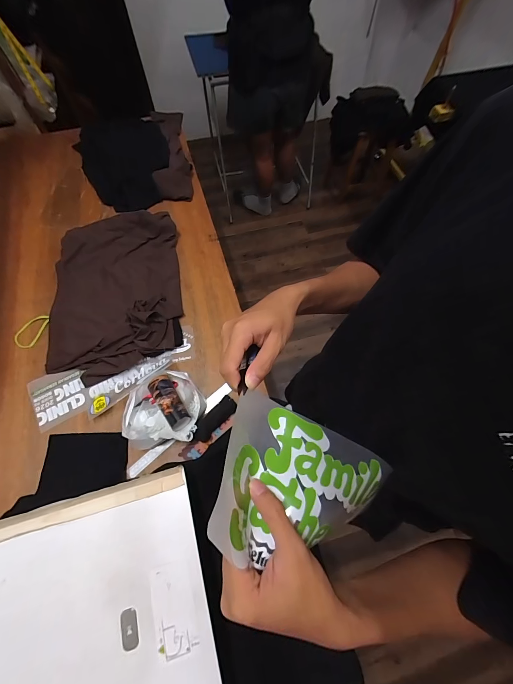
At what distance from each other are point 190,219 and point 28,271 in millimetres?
561

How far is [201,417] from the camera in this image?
710 mm

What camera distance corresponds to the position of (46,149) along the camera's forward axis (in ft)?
3.707

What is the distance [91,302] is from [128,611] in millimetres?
738

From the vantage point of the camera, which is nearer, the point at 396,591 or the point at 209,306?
the point at 396,591

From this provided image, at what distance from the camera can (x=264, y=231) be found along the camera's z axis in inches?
81.66

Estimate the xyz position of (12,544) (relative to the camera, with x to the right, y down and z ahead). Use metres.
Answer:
(-0.412, 0.342, 0.477)

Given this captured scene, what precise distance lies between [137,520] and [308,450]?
0.382 meters

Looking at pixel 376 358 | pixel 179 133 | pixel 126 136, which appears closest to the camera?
pixel 376 358

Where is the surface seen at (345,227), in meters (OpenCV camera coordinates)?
(0.665, -0.856, 2.116)

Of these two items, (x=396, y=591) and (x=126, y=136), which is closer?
(x=396, y=591)

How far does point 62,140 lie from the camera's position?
1154 mm

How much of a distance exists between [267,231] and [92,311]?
5.085 ft

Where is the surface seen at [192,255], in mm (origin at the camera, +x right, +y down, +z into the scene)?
(-219, -295, 963)

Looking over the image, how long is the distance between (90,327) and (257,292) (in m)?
1.181

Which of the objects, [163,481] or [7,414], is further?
[7,414]

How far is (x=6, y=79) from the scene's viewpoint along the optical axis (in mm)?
1021

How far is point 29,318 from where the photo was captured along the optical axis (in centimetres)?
85.3

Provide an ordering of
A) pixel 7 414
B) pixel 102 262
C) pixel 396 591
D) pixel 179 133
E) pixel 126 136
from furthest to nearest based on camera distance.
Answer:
1. pixel 179 133
2. pixel 126 136
3. pixel 102 262
4. pixel 7 414
5. pixel 396 591

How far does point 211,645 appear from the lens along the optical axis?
0.430 metres

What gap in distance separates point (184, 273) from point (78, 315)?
334 mm

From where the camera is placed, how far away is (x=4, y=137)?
45.15 inches

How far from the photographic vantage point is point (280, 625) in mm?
204
